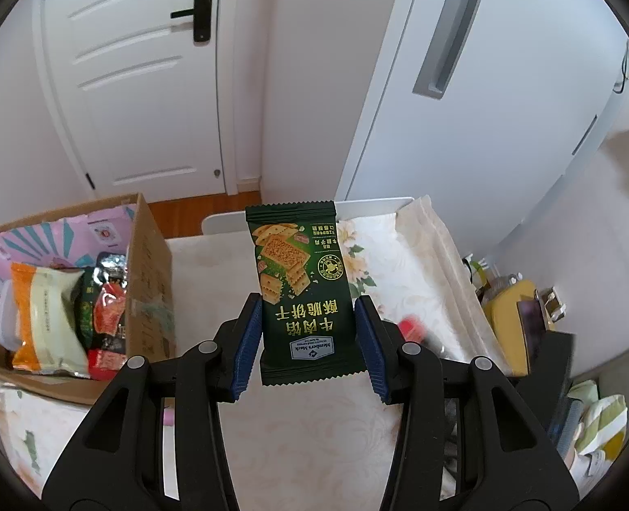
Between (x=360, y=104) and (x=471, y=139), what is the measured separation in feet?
0.69

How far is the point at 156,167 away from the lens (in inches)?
39.30

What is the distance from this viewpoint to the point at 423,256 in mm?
297

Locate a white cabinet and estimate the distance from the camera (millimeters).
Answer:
[453,131], 277 millimeters

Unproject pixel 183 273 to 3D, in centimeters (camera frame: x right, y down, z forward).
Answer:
(-14.3, 2.1, 24.9)

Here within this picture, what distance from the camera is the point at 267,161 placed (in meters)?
0.96

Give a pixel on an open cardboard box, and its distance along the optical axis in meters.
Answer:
[152,281], 0.176 meters

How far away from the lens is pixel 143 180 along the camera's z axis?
1028mm

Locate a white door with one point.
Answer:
[139,90]

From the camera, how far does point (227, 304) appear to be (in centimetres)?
24.2

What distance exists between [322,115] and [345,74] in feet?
0.32

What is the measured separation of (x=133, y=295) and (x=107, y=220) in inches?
4.01

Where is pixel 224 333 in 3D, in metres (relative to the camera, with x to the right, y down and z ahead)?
(-0.034, 0.030, 0.087)

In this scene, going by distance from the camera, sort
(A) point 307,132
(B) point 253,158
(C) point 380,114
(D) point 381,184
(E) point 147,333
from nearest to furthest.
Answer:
(E) point 147,333
(C) point 380,114
(D) point 381,184
(A) point 307,132
(B) point 253,158

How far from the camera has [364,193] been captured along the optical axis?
34.4 cm

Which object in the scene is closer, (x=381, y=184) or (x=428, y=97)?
(x=428, y=97)

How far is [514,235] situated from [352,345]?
4.659 feet

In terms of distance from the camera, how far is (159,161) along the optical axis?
0.98m

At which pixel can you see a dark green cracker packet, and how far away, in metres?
(298, 273), 0.123 metres

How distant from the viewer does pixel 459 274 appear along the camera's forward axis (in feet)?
0.83

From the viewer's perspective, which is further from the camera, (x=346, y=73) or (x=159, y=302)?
(x=346, y=73)
